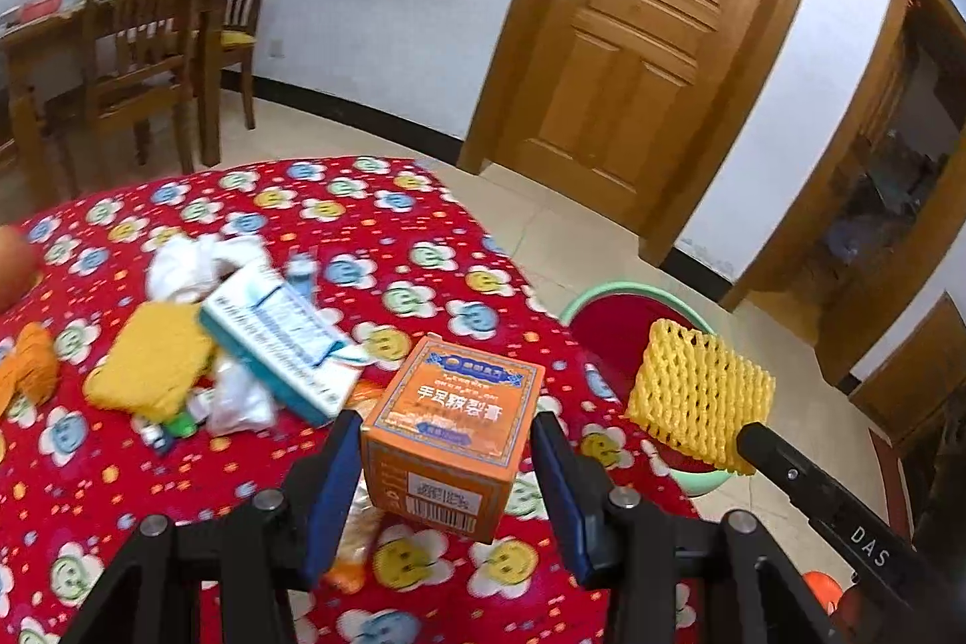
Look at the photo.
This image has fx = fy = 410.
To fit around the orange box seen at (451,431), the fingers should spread 4cm.
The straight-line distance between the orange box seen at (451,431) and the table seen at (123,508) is 18cm.
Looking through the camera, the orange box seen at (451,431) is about 11cm away.
